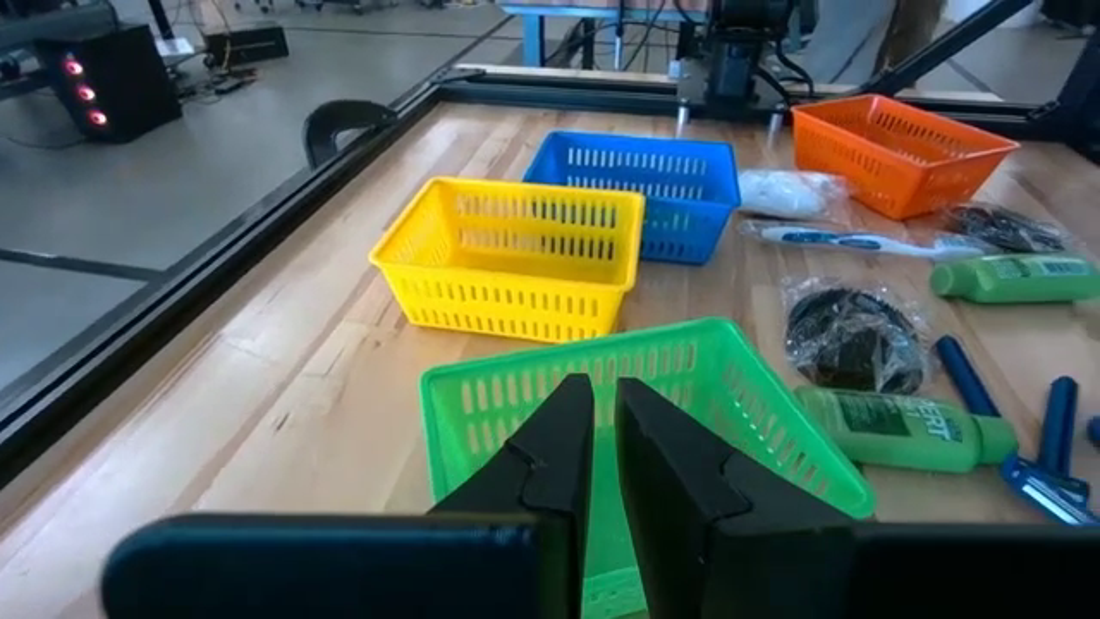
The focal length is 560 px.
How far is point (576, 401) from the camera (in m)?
0.091
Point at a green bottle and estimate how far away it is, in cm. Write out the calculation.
Pixel: (891, 430)
Endpoints: (901, 467), (909, 397)
Size in pixels = √((909 - 901)² + (467 - 397)²) = 70 px
Physical size ≈ 3.6 cm
Depth = focal length · physical size / size in pixels = 560 · 3.6 / 70 = 28.8 cm
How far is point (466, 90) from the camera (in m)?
0.744
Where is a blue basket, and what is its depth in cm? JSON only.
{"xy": [678, 171], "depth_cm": 48.1}
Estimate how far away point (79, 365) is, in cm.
32.1
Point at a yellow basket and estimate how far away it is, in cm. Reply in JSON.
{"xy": [506, 257], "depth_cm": 43.2}
